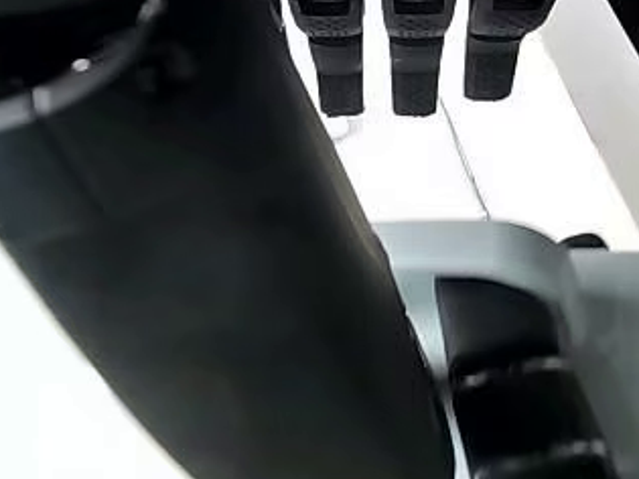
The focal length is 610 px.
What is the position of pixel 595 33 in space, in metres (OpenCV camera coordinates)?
(0.133, -0.099, 0.278)

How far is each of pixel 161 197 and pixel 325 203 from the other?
0.054ft

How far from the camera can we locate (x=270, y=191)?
0.056 metres

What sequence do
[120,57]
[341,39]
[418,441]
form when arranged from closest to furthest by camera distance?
1. [120,57]
2. [418,441]
3. [341,39]

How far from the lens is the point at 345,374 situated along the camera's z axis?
7.0 centimetres

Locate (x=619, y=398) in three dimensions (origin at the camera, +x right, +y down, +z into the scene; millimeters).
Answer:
(55, 29, 112)

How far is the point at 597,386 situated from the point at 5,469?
65.6 centimetres

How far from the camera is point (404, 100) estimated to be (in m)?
0.166

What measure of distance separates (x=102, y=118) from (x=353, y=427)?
1.79 inches

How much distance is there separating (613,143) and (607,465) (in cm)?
20.9

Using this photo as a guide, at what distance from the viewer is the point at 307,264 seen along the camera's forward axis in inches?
2.43

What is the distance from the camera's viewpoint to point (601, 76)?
0.897 feet

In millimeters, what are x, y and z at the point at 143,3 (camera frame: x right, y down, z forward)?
(-14, -19, 49)

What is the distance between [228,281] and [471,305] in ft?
0.198

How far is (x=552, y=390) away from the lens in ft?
0.323

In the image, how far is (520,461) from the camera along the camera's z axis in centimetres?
9.5

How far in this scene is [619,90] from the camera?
10.62 inches

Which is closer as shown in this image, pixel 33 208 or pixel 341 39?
pixel 33 208

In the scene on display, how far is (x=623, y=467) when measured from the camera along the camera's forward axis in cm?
10.8

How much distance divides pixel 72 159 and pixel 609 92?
276 mm

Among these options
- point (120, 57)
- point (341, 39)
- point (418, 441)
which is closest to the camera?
point (120, 57)

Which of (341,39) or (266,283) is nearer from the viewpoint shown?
(266,283)
